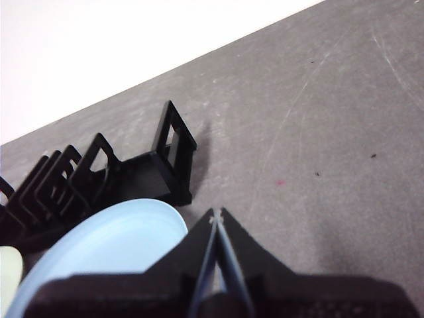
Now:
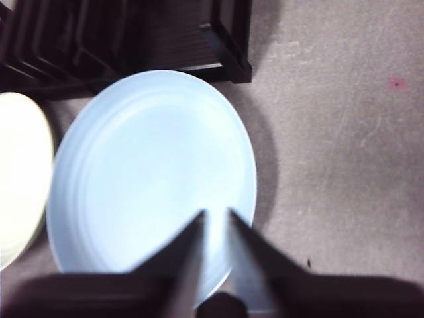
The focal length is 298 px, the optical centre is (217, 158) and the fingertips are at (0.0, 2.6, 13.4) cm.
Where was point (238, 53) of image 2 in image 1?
[179, 180]
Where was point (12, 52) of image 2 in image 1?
[17, 199]
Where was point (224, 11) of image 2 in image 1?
[169, 156]
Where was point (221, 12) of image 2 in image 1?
[168, 156]
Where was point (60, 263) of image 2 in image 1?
out of view
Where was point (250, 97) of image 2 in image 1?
[190, 210]
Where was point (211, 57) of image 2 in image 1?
[162, 190]
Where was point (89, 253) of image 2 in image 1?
out of view
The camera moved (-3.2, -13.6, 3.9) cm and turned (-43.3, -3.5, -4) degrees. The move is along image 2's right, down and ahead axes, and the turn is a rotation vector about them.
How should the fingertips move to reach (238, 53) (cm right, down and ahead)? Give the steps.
Same point in image 1: (179, 180)
Lens distortion: small
Without the rotation = (179, 180) rotated by (43.3, 3.5, 4) degrees = (198, -86)
Shift in y = -86 − 53 = -139 px
Pixels from centre = -86 − 158 = -244 px
Depth = (focal length × move down − pixels from centre × move ahead) / shift = (298 × (-13.6) − (-244) × 3.9) / (-139) = (-4052.8 − (-951.6)) / (-139) = -3101.2 / (-139) = 22.3 cm
Right of the camera = (x − centre x) × depth / focal length = (238 − 217) × 22.3 / 298 = 1.6 cm
Down from the camera = (y − centre y) × depth / focal length = (53 − 158) × 22.3 / 298 = -7.9 cm
From the fingertips = (right, down, depth) − fingertips = (1.6, -7.9, 22.3) − (0.0, 2.6, 13.4) = (1.6, -10.5, 8.9) cm
Between the fingers? no
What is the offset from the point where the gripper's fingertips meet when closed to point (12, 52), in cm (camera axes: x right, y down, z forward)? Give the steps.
Same point in image 1: (17, 199)
Lens distortion: small
Without the rotation = (17, 199) rotated by (43.3, 3.5, 4) degrees = (7, -69)
Shift in y = -69 − 52 = -121 px
Pixels from centre = -69 − 158 = -227 px
Depth = (focal length × move down − pixels from centre × move ahead) / shift = (298 × (-13.6) − (-227) × 3.9) / (-121) = (-4052.8 − (-885.3)) / (-121) = -3167.5 / (-121) = 26.2 cm
Right of the camera = (x − centre x) × depth / focal length = (12 − 217) × 26.2 / 298 = -18.0 cm
Down from the camera = (y − centre y) × depth / focal length = (52 − 158) × 26.2 / 298 = -9.3 cm
From the fingertips = (right, down, depth) − fingertips = (-18.0, -9.3, 26.2) − (0.0, 2.6, 13.4) = (-18.0, -11.9, 12.8) cm
Between the fingers? no
